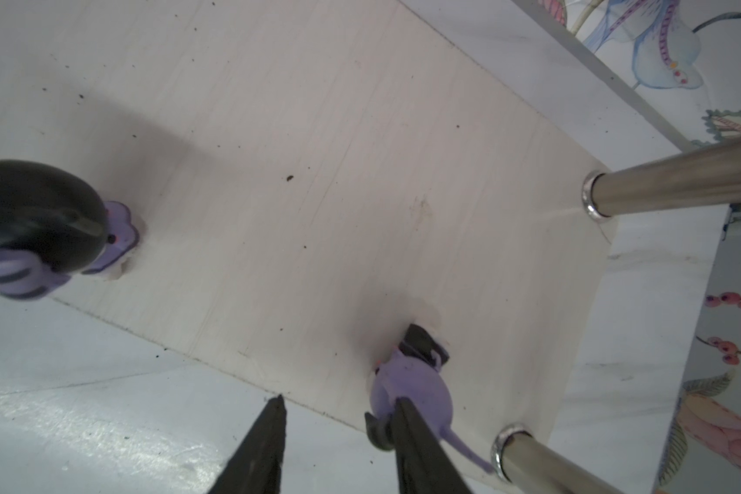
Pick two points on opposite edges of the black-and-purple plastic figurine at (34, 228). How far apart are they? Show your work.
Actual span ~ 3.8 cm
Edges: (34, 162), (34, 298)
Span in pixels = 298 - 162 = 136 px
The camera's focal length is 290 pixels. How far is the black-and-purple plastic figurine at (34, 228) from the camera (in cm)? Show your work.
Distance = focal length * actual span / span in pixels = 290 * 3.8 / 136 = 8.1 cm
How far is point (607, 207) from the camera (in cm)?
17.8
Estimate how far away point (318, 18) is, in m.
0.15
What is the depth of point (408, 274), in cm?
15.4
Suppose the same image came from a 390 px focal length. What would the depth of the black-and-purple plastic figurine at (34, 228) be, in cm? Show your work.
Distance = focal length * actual span / span in pixels = 390 * 3.8 / 136 = 10.9 cm
